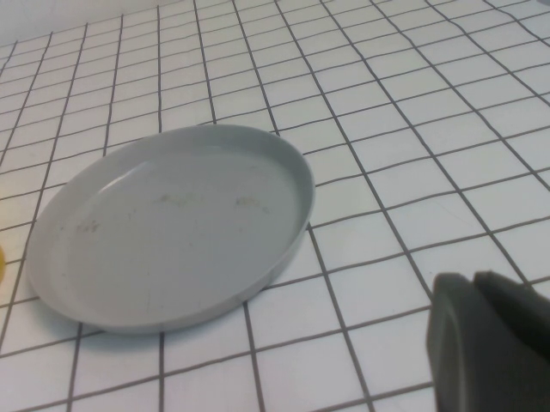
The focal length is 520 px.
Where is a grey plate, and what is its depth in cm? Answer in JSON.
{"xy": [176, 227], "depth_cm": 35.4}
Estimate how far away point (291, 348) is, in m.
0.271
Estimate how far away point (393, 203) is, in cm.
33.6
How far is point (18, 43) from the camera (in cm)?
68.3
